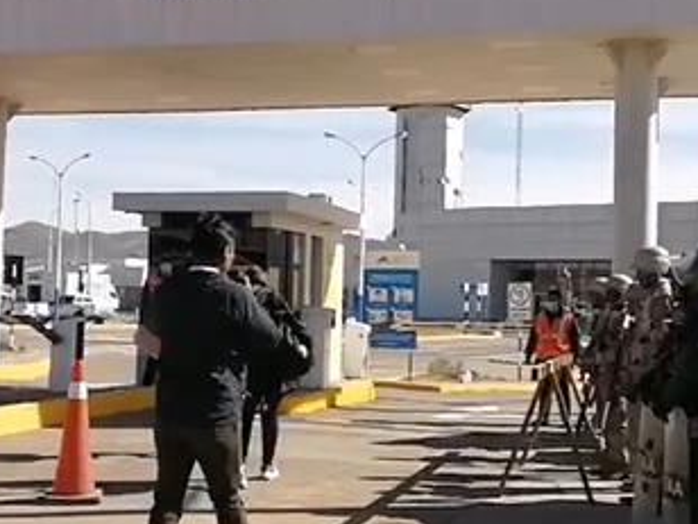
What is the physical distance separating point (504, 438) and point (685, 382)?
9854mm

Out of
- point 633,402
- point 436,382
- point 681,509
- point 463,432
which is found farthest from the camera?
point 436,382

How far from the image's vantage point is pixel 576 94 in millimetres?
26211

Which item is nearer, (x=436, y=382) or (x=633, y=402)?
(x=633, y=402)

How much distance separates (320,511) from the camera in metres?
11.3

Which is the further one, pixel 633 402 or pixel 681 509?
pixel 633 402

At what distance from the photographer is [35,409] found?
1689 cm

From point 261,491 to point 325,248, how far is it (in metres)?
10.9

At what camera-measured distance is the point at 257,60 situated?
22.8 meters

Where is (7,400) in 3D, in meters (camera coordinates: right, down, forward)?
(-4.70, 1.90, 21.28)

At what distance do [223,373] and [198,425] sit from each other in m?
0.28

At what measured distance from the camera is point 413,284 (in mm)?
36080

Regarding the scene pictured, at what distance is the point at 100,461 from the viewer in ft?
45.6

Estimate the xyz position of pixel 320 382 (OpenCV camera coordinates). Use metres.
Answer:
(-0.41, 1.72, 22.22)

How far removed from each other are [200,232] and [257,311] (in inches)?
19.8

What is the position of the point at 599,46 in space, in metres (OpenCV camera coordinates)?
(3.42, -2.94, 21.19)

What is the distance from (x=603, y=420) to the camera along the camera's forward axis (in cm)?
1424

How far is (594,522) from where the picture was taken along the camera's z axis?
1109 centimetres

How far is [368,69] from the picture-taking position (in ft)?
77.6

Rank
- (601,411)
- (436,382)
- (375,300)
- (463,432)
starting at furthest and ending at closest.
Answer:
1. (375,300)
2. (436,382)
3. (463,432)
4. (601,411)

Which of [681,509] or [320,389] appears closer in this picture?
[681,509]

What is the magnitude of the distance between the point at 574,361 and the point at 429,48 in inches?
302

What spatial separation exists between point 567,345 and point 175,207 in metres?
5.63
